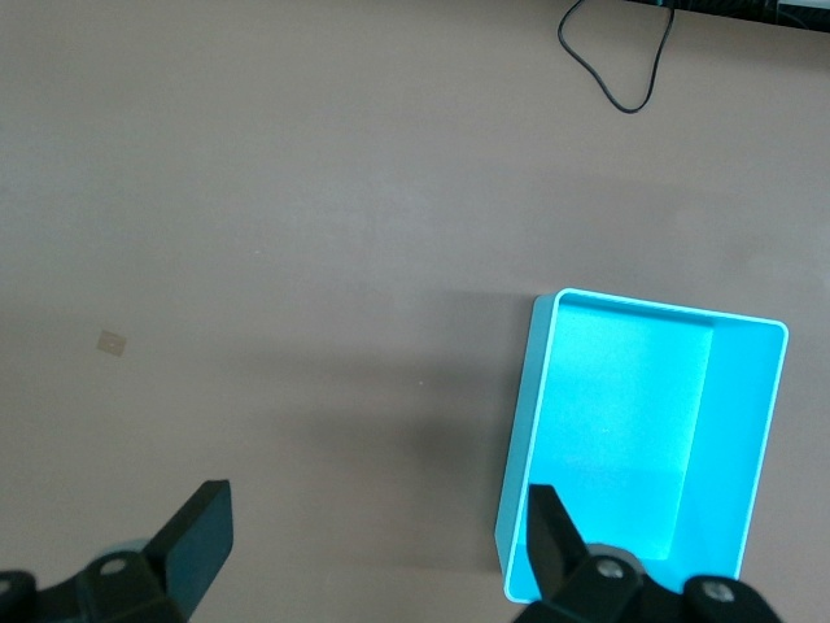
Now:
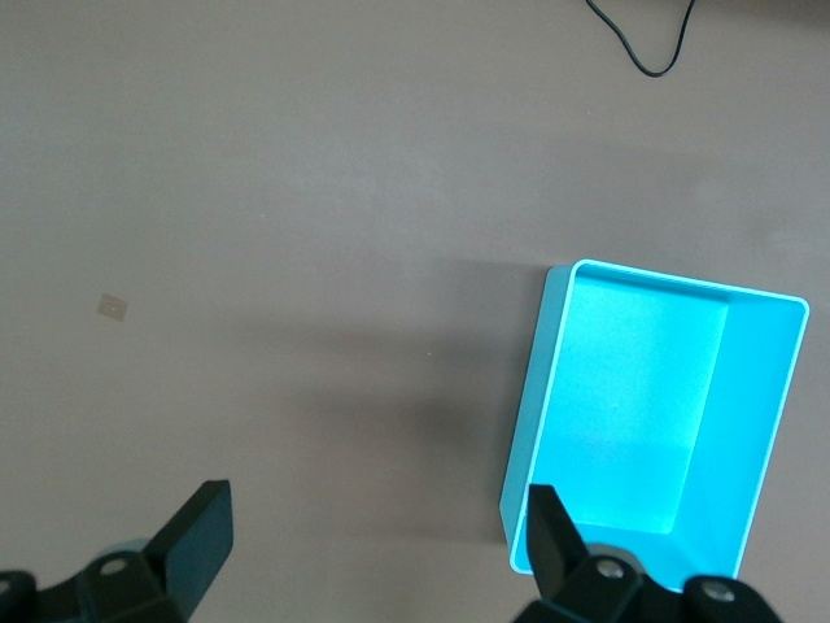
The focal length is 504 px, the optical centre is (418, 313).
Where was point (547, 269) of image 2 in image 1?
[534, 298]
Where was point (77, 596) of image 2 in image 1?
on the gripper
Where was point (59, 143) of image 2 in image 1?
[62, 187]
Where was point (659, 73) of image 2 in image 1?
[634, 109]
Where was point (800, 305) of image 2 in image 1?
[780, 329]
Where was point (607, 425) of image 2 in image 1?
[599, 450]
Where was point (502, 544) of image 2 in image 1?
[497, 573]
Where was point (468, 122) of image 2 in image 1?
[454, 159]
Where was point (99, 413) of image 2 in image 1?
[96, 448]
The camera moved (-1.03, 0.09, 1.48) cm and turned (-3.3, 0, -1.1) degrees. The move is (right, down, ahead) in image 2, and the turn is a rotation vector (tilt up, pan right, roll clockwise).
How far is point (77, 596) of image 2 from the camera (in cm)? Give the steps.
Same point in image 1: it moves with the camera, so can't triangulate
Depth by eye ≈ 9.9 cm
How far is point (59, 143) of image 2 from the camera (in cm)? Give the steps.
Same point in image 1: (62, 187)
Lens distortion: small
With the camera's turn undone = (62, 187) rotated by (3.3, 0, 1.1) degrees = (59, 149)
Parallax in y = 149 − 143 = 6 px, too small to triangulate
Depth by eye ≈ 52.1 cm
